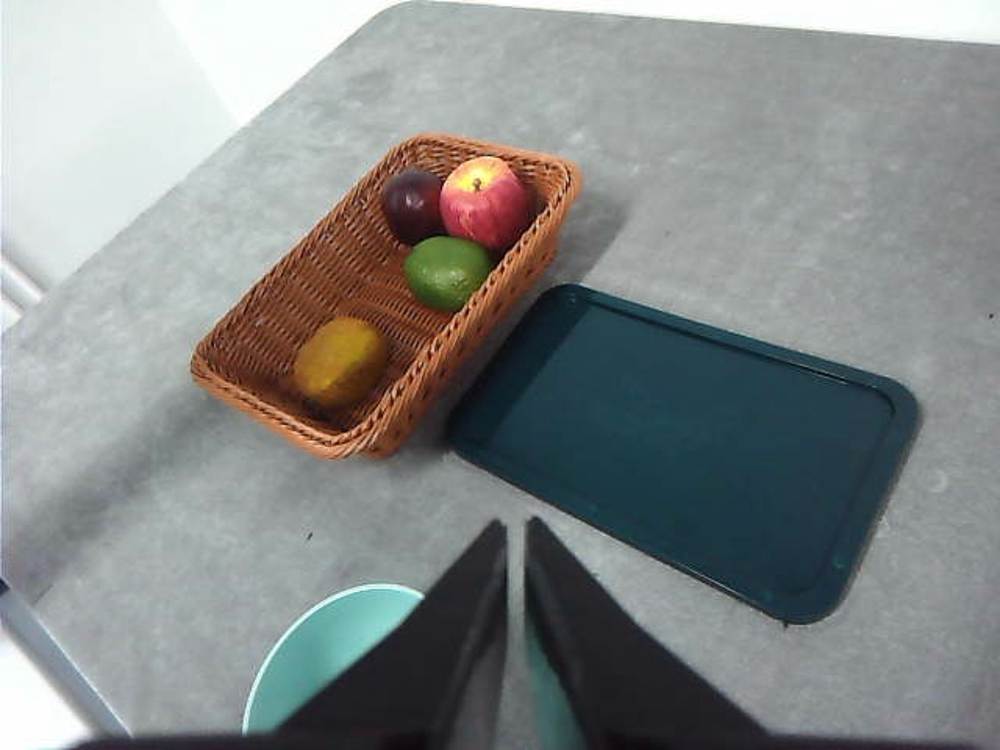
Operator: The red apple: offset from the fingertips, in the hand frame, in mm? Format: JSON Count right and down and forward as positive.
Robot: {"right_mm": -20, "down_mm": -2, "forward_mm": 429}
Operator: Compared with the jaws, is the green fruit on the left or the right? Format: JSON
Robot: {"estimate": "left"}
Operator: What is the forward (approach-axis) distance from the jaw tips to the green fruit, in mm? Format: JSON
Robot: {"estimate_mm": 401}
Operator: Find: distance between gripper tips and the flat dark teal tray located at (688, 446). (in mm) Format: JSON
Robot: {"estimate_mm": 333}
